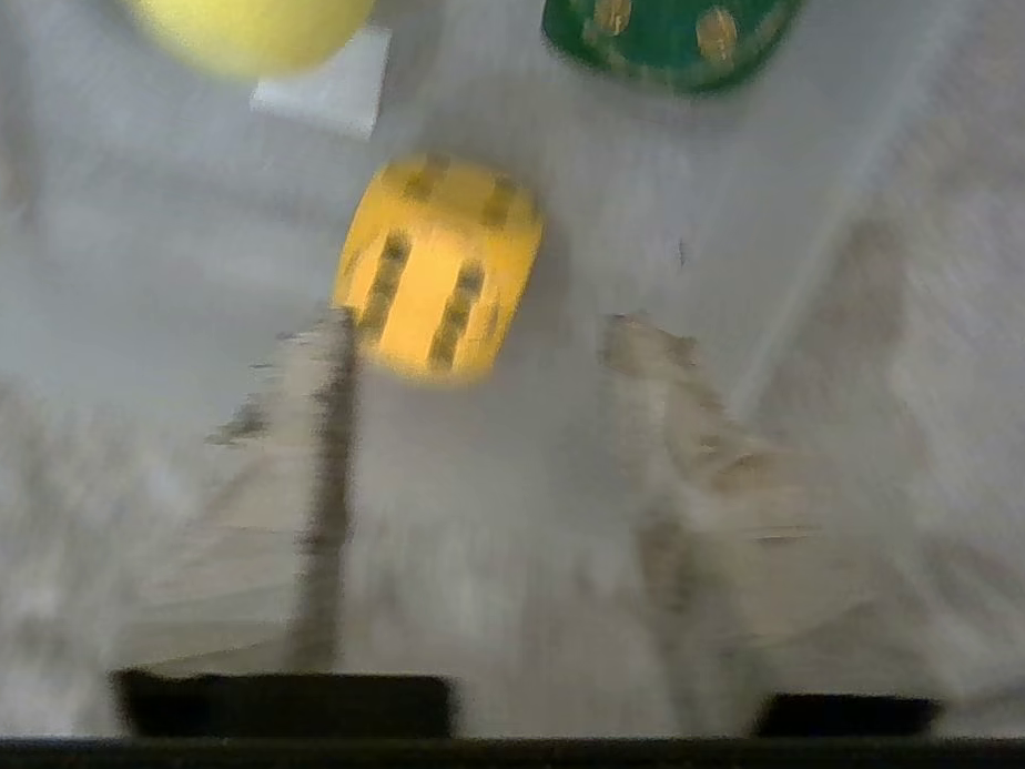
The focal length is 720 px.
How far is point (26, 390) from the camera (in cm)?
33.8
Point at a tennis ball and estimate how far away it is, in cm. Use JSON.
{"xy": [251, 13], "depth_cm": 17.4}
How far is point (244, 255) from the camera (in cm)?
27.1
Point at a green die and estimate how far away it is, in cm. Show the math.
Pixel: (671, 31)
Edges: (545, 35), (784, 35)
Size in the image = 784 - 545 = 239 px
Physical size ≈ 5.3 cm
Distance = focal length × physical size / size in the image = 720 × 5.3 / 239 = 16.0 cm
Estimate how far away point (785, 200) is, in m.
0.22
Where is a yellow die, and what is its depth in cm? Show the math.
Pixel: (437, 263)
Edges: (347, 237), (521, 299)
Size in the image = √((521 - 347)² + (299 - 237)²) = 185 px
Physical size ≈ 5.3 cm
Distance = focal length × physical size / size in the image = 720 × 5.3 / 185 = 20.6 cm
